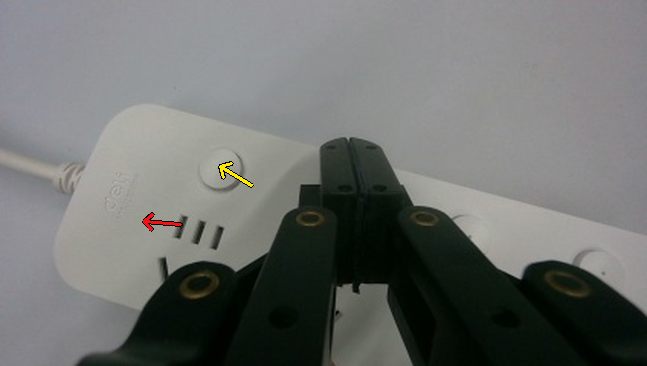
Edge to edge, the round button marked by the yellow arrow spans 14 mm.
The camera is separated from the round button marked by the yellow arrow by 112 mm.
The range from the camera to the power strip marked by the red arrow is 110 mm.
